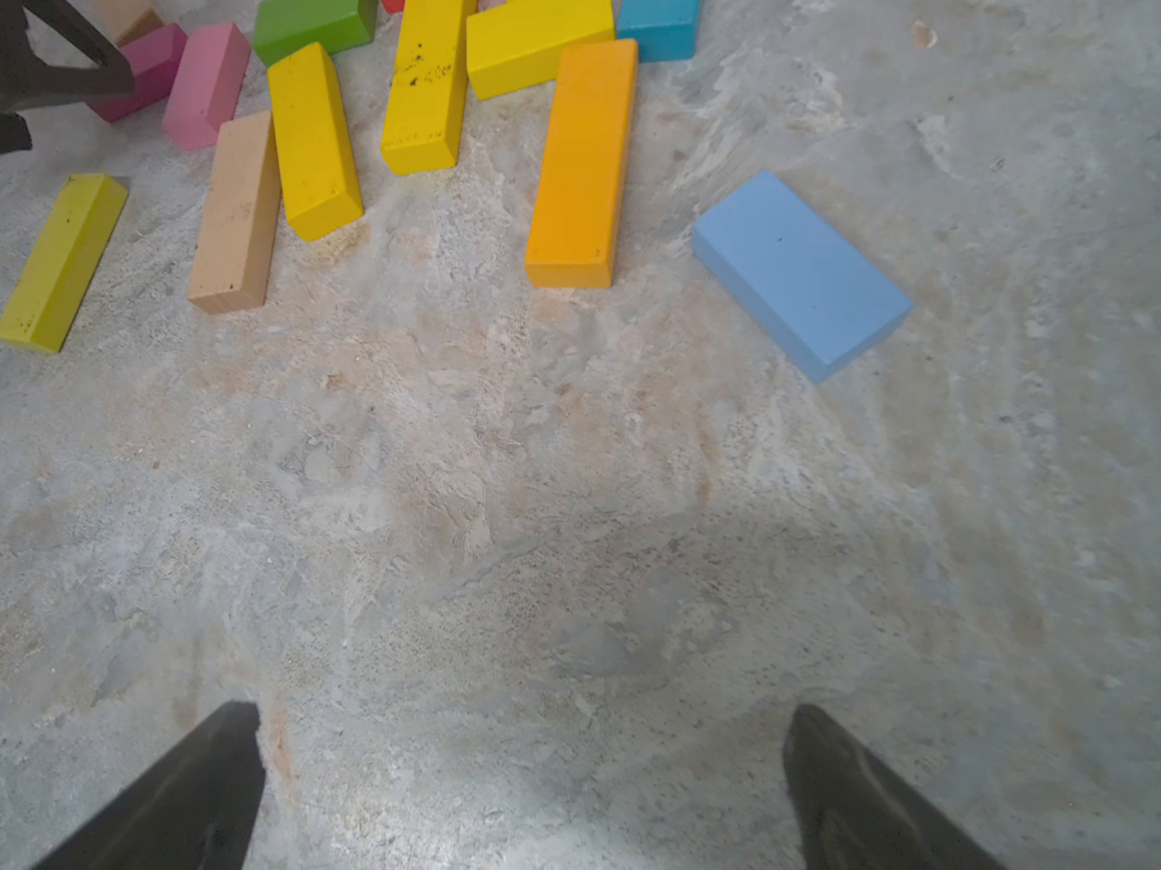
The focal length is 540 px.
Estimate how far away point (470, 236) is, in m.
0.218
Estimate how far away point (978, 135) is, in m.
0.172
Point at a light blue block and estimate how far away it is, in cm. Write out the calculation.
Position in the image: (800, 273)
Edges: (728, 196), (867, 348)
Span in pixels = √((867 − 728)² + (348 − 196)²) = 206 px
Actual span ≈ 6.2 cm
Depth = focal length × actual span / span in pixels = 540 × 6.2 / 206 = 16.3 cm
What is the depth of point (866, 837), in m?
0.071
